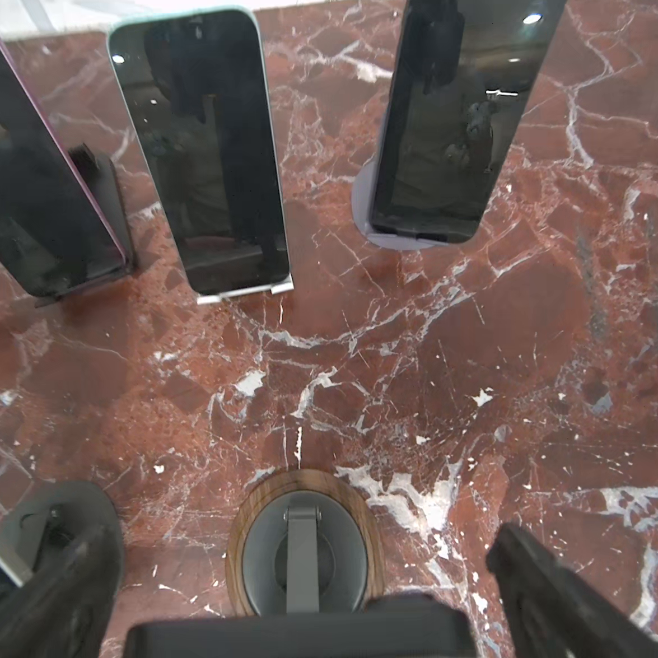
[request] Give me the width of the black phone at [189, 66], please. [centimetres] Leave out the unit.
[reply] 6.9
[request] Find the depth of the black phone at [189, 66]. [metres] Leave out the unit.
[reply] 0.181
